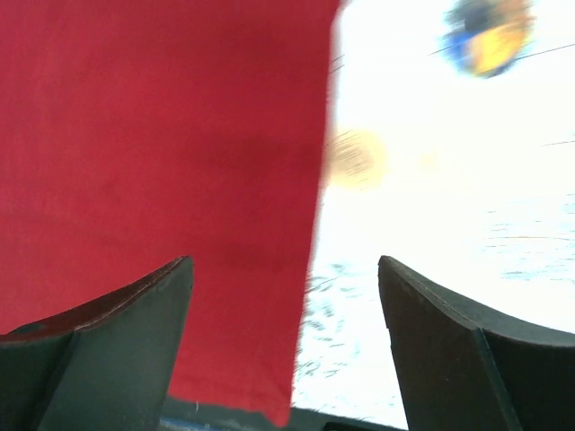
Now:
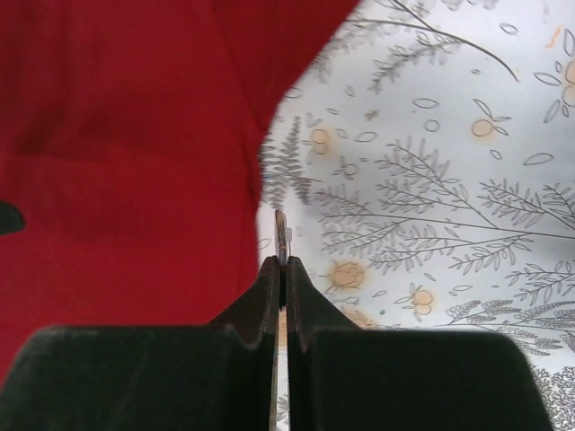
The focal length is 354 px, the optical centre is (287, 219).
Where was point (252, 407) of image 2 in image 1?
on the gripper
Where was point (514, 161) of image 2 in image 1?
out of view
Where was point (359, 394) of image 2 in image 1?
on the gripper
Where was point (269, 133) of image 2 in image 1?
out of view
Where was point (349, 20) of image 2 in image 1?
out of view
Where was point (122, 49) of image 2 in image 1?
out of view
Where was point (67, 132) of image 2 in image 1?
out of view
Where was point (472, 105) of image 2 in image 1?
out of view
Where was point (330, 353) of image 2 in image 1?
on the gripper
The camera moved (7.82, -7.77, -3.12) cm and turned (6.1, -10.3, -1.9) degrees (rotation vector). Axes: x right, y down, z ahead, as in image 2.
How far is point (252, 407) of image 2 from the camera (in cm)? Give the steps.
Same point in image 1: it moves with the camera, so can't triangulate
Depth ~ 5.6 cm
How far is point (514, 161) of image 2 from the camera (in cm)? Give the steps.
Same point in image 1: out of view, so can't triangulate
Depth ~ 16.6 cm
